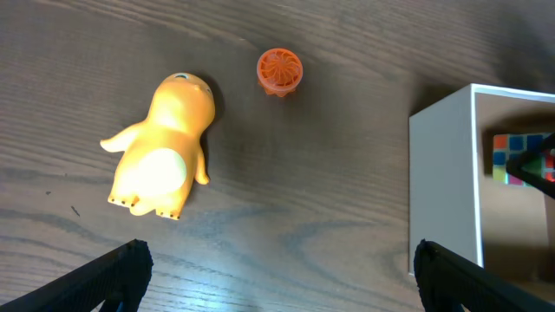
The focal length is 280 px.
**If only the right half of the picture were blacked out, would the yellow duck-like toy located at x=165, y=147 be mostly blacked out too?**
No

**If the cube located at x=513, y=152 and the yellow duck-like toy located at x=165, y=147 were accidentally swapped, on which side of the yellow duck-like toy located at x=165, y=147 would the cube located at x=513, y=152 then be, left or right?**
Left

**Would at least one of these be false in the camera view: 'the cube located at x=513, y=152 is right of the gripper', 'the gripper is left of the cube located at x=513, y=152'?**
No

